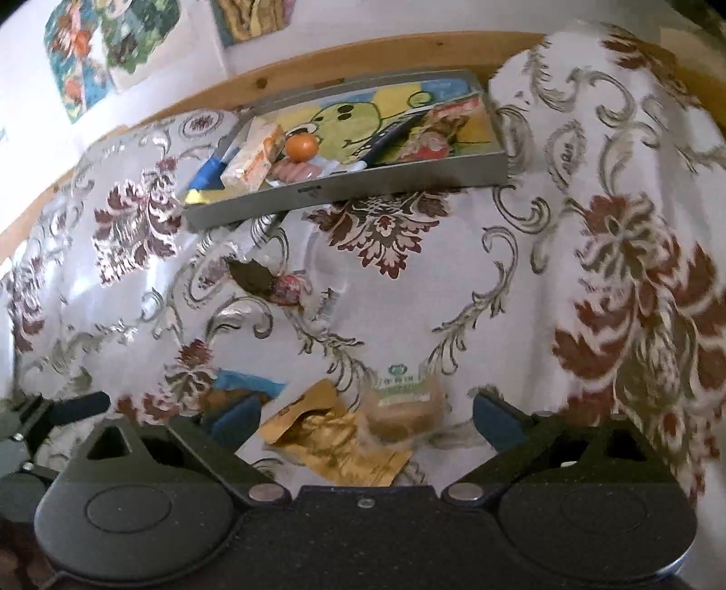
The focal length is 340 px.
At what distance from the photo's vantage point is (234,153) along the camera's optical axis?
42.2cm

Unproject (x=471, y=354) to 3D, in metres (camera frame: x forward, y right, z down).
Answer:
(0.229, 0.073, 0.029)

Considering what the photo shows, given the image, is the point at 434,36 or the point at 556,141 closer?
the point at 556,141

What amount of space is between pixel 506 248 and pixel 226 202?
275 mm

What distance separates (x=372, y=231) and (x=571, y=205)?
6.44 inches

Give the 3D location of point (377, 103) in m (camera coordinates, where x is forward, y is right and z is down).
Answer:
(0.415, 0.015, -0.296)

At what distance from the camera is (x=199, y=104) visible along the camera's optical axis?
462 millimetres

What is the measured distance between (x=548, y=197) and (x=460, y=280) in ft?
0.373

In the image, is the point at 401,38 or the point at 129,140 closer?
the point at 401,38

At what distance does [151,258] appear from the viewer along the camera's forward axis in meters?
0.360

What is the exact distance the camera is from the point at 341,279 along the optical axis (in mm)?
288

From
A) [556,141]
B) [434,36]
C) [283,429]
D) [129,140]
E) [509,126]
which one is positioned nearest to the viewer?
[283,429]

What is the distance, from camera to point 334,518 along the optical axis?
5.0 cm

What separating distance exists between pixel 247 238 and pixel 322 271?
10.9 centimetres

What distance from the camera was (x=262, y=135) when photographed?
357 mm

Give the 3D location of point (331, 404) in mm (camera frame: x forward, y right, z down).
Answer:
(225, -25, 62)

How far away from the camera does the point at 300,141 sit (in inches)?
12.92

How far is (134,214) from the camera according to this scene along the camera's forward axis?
0.371 meters

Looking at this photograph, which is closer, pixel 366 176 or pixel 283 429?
pixel 283 429

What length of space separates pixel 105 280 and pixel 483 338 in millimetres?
436

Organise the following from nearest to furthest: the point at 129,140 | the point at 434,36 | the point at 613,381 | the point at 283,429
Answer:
the point at 613,381
the point at 283,429
the point at 434,36
the point at 129,140

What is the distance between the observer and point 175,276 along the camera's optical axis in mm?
371

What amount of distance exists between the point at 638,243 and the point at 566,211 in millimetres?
65
